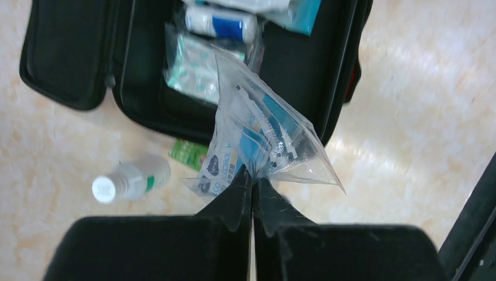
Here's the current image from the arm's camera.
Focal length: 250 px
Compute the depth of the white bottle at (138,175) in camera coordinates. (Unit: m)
0.290 m.

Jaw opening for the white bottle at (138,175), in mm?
45 mm.

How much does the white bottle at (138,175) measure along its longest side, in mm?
101 mm.

